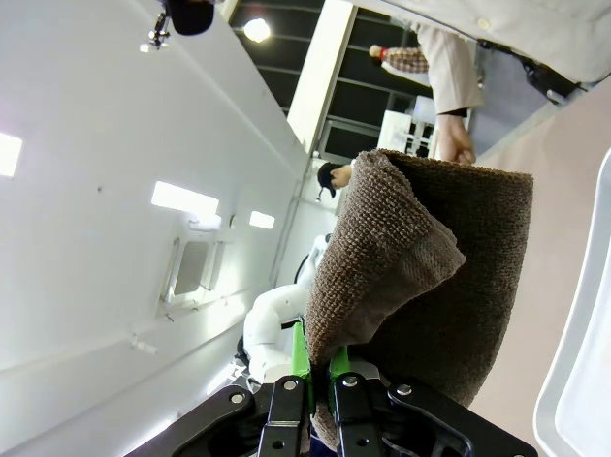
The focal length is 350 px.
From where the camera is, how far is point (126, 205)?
2.073 meters

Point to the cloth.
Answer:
(433, 288)

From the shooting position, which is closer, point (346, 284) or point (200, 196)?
point (346, 284)

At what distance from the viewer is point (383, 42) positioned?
5.212 m

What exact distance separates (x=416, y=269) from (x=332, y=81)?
5698 millimetres

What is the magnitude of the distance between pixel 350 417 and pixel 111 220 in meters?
2.229

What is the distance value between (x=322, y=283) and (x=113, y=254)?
90.53 inches

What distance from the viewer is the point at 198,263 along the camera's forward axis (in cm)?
316.3

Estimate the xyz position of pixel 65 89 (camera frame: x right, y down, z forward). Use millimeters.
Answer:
(-1161, -681, 1347)

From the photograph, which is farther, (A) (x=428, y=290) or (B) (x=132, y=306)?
(B) (x=132, y=306)

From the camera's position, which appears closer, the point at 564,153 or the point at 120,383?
the point at 564,153

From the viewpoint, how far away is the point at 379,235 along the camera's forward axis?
4.30 inches

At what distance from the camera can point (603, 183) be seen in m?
0.312

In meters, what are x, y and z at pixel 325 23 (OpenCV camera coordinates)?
(0.318, -3.318, 5.081)

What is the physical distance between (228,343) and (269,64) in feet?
13.928

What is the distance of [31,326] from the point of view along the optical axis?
1.434 metres

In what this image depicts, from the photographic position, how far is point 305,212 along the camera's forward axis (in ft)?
18.453

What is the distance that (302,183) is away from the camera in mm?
5630
